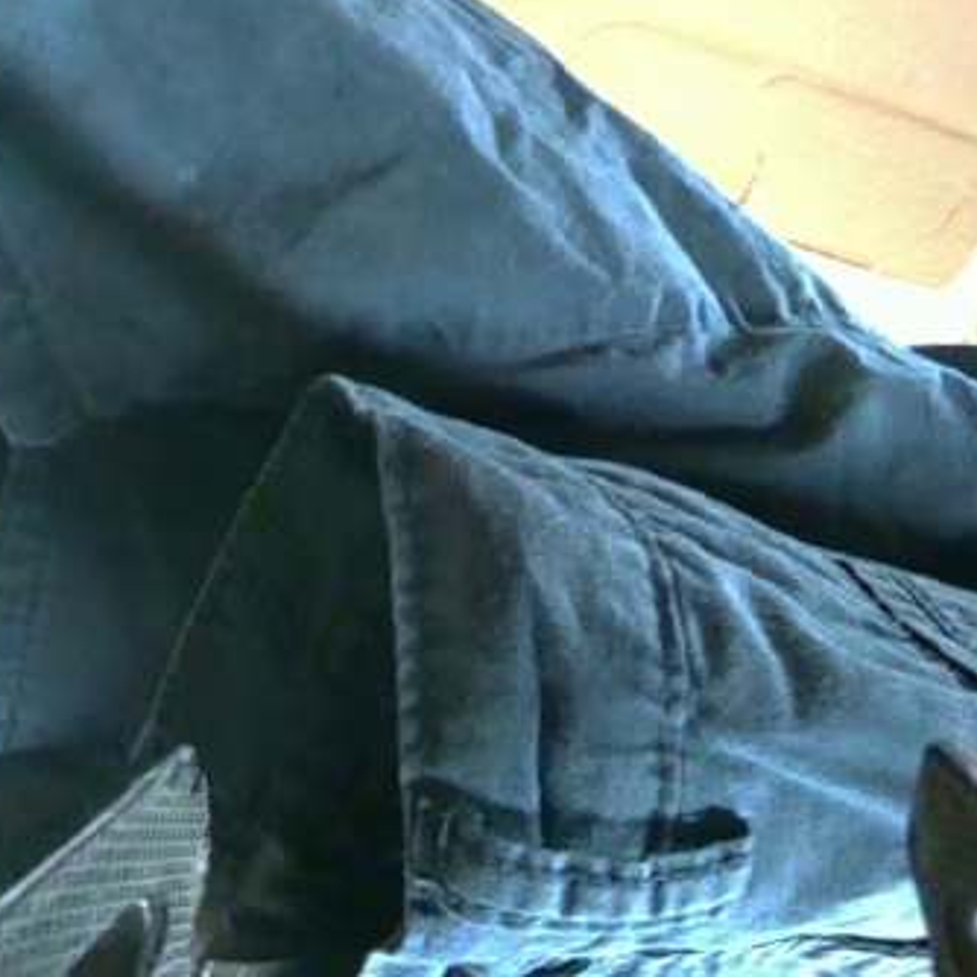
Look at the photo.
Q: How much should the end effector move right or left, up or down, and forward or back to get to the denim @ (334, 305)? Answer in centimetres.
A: 4.5 cm left, then 1.6 cm up, then 10.9 cm forward
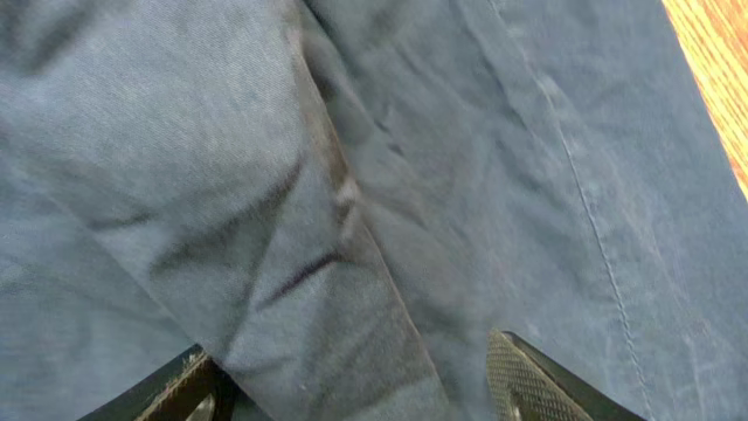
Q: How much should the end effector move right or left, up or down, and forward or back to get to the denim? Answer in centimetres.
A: 2.6 cm right, then 2.1 cm up, then 4.3 cm forward
